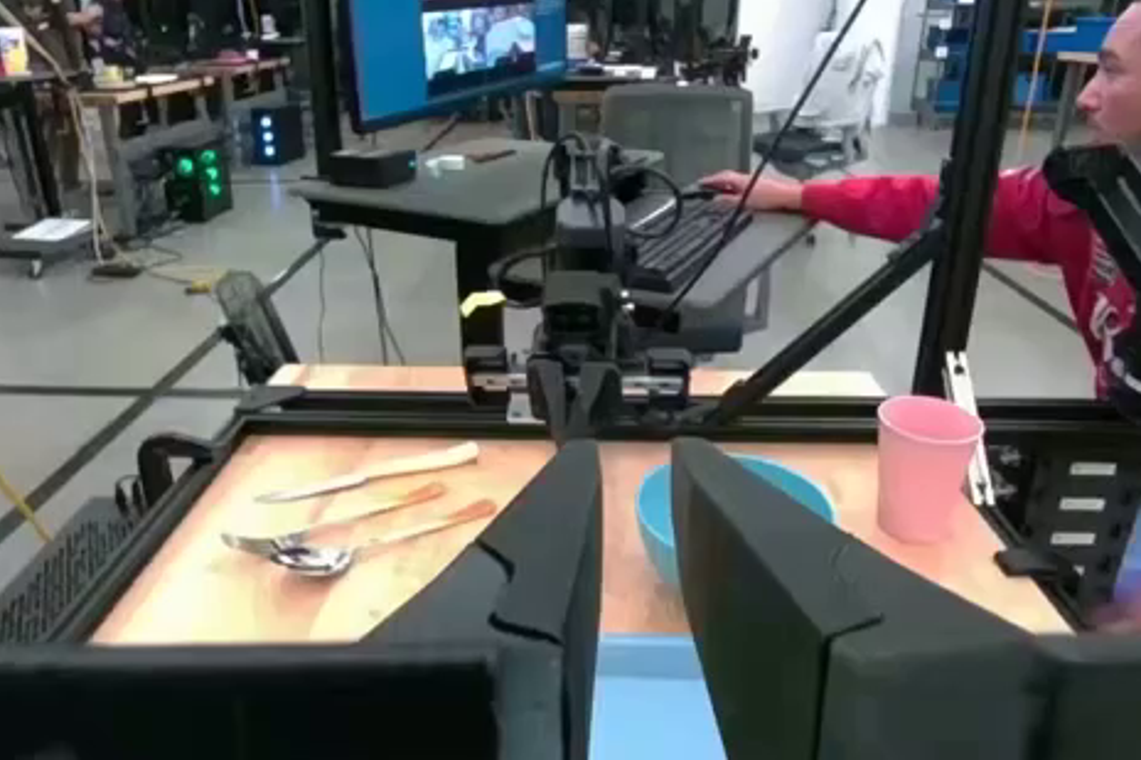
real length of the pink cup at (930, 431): 11.8 centimetres.
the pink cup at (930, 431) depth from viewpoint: 66.5 centimetres.
